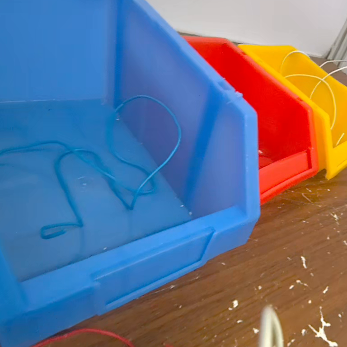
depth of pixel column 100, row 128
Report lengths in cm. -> 33.9 centimeters
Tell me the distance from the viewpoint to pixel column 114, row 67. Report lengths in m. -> 0.348 meters
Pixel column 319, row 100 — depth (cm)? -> 42.0 centimeters
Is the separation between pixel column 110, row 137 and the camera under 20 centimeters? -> no
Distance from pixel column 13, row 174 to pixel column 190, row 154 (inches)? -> 5.2 inches
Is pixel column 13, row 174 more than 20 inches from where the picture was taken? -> no
